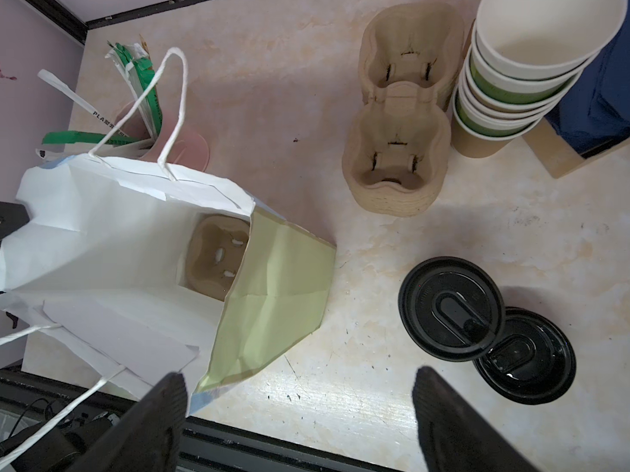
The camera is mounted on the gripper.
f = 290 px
the loose lid at (x=526, y=362) depth (from camera) (m) = 0.34
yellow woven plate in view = false
